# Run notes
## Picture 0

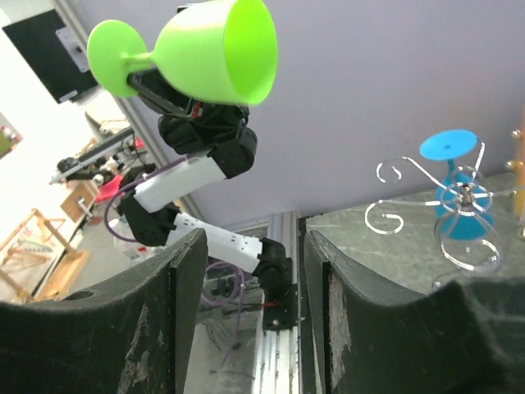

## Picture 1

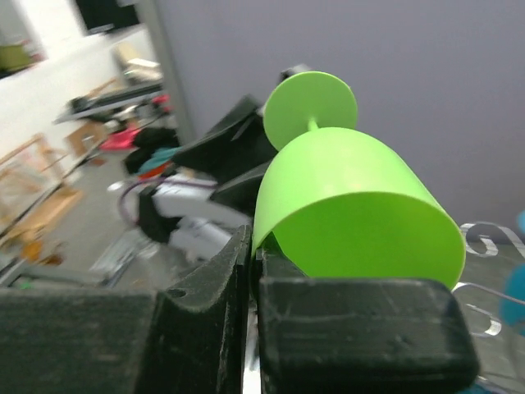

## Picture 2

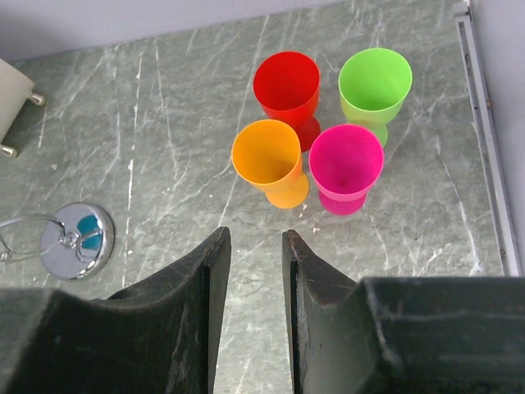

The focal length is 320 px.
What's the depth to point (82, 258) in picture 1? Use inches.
The camera is 82.6 inches from point (82, 258) in picture 1.

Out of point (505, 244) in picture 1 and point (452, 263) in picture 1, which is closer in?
Closer: point (452, 263) in picture 1

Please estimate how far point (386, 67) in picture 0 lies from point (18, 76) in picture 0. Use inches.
Best guess: 141.6 inches.

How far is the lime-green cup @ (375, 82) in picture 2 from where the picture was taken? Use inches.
I'd say 16.9 inches.

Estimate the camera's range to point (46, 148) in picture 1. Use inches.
101.9 inches from the camera.

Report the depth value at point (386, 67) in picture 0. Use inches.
Its depth is about 29.0 inches.

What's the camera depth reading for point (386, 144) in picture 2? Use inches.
20.6 inches, roughly.

